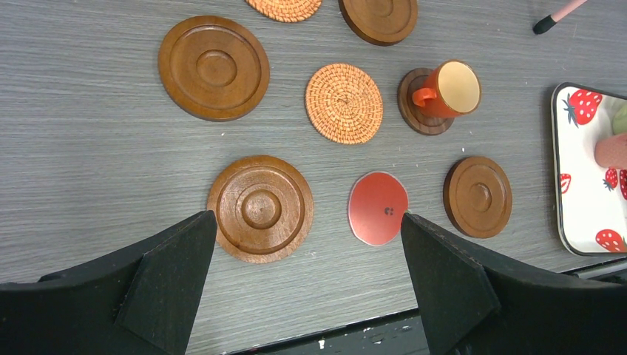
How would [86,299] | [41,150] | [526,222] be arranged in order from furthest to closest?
1. [526,222]
2. [41,150]
3. [86,299]

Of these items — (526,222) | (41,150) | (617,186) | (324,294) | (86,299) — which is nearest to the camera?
(86,299)

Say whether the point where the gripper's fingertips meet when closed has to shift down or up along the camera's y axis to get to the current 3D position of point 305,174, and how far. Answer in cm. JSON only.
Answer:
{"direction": "up", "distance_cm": 2.3}

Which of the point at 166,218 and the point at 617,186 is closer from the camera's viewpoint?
the point at 166,218

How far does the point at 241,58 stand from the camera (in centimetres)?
33.5

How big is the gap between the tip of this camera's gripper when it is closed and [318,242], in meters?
0.209

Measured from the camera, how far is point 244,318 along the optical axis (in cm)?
31.8

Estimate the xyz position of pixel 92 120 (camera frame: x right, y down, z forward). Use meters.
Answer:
(-0.204, -0.053, 0.291)

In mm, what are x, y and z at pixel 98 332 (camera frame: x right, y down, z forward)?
(-47, 33, 68)

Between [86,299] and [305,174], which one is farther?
[305,174]

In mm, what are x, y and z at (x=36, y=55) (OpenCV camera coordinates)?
(-247, -109, 282)

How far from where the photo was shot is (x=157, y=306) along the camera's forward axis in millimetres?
93

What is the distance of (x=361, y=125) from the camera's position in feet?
1.236

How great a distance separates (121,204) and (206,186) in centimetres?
7.7

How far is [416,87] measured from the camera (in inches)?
16.05

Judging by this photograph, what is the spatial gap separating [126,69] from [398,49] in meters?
0.316

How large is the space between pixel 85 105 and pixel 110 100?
2.1cm

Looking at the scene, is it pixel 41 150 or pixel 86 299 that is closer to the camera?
pixel 86 299

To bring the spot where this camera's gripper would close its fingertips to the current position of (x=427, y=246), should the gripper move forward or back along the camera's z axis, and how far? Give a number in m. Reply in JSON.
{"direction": "back", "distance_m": 0.035}

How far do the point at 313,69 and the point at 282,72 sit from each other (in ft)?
0.123

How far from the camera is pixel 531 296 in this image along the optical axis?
0.198 ft

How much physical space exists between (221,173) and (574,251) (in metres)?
0.506

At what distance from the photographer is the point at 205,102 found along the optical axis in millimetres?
318

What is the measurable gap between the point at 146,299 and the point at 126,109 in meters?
0.270

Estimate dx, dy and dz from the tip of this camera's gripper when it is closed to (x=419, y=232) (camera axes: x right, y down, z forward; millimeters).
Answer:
(44, 3, -27)

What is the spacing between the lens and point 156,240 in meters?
0.104

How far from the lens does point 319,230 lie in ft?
1.157
